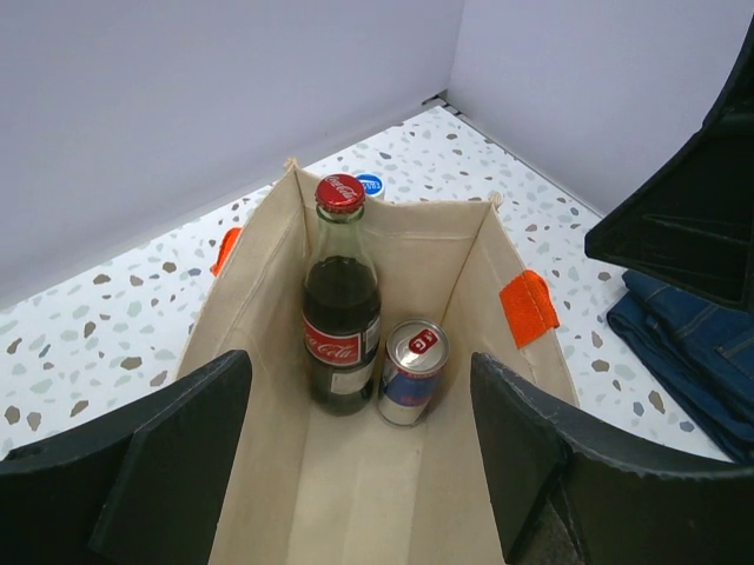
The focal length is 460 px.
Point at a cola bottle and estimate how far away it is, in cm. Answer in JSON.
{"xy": [342, 293], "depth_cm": 31.4}
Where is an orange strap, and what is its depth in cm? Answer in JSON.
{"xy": [527, 305], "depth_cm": 26.4}
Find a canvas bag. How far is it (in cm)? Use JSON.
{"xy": [351, 489], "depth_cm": 42.9}
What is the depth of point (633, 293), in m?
0.555
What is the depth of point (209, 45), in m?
0.502
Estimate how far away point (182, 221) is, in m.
0.611
